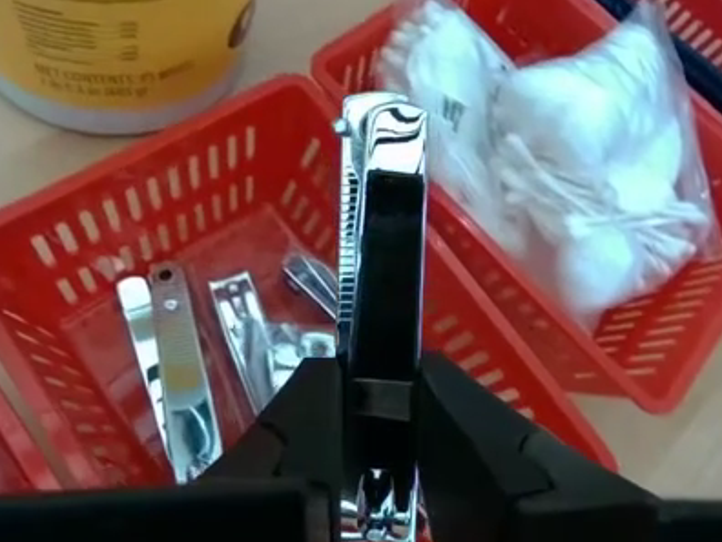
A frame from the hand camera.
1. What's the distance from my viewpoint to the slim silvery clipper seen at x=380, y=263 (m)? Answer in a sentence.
In camera coordinates, the slim silvery clipper seen at x=380, y=263 has a depth of 0.098 metres.
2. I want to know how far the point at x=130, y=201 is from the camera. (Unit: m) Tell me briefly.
The point at x=130, y=201 sits 0.171 metres from the camera.
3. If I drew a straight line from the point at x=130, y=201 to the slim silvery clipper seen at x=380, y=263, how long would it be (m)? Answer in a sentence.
As the crow flies, the point at x=130, y=201 to the slim silvery clipper seen at x=380, y=263 is 0.104 metres.
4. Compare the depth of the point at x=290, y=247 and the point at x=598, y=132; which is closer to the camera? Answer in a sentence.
From the camera's viewpoint, the closer of the point at x=290, y=247 and the point at x=598, y=132 is the point at x=598, y=132.
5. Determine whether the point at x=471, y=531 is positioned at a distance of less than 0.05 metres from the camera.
nope
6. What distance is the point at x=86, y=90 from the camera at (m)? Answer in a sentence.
Along the camera's viewing axis, the point at x=86, y=90 is 0.192 metres out.
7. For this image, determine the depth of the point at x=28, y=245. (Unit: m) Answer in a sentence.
Along the camera's viewing axis, the point at x=28, y=245 is 0.154 metres out.
